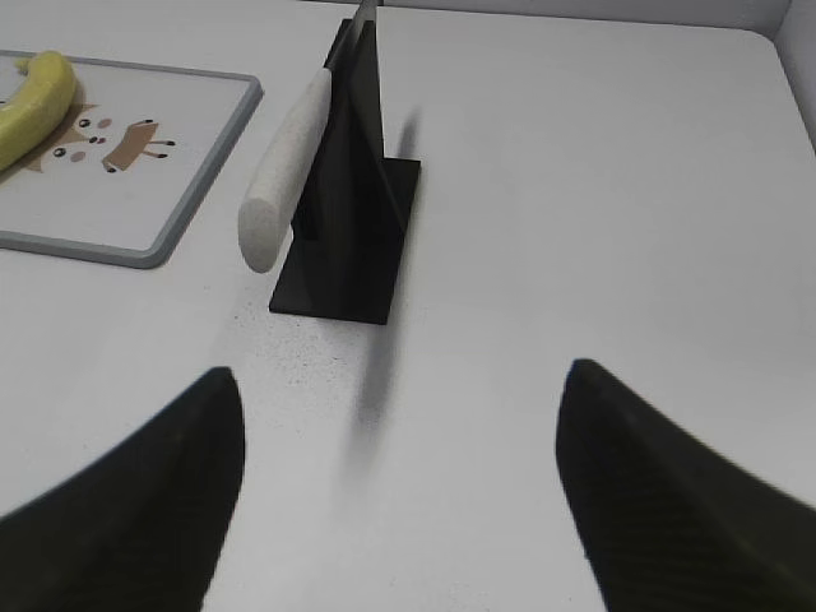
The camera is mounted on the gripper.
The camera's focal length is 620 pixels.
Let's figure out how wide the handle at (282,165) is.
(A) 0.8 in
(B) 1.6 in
(A)
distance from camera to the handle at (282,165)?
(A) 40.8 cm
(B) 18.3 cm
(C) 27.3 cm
(C)
